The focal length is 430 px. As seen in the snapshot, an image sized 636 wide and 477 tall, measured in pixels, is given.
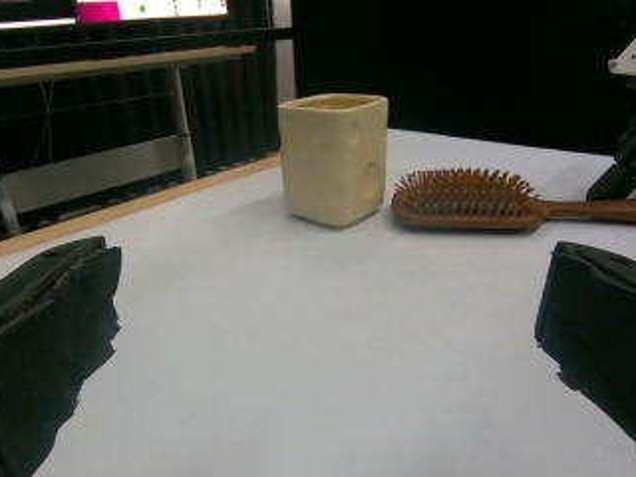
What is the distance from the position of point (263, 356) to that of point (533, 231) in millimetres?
272

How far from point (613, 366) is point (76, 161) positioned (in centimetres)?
183.2

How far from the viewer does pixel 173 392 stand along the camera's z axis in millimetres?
228

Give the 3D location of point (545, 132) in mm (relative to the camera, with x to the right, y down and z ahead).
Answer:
(629, -296, 1246)

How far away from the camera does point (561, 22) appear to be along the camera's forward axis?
3.732ft

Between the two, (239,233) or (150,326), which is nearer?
(150,326)

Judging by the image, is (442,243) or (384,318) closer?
(384,318)

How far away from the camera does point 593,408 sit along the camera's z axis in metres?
0.218

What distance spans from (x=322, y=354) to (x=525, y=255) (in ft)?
0.656

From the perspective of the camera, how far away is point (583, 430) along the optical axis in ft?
0.679

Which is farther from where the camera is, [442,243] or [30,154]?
[30,154]

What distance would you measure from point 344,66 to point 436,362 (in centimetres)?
153.8

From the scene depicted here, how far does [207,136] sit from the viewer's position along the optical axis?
2.438 meters

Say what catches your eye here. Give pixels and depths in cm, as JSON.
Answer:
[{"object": "hairbrush", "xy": [499, 199], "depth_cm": 37.9}, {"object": "cup", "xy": [334, 156], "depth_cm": 37.3}]

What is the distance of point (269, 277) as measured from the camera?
1.096 feet

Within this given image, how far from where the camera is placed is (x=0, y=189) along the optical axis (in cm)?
141.6

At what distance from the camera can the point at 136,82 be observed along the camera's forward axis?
1.850 m

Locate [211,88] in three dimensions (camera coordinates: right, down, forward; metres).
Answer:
(-0.590, -0.829, 2.342)
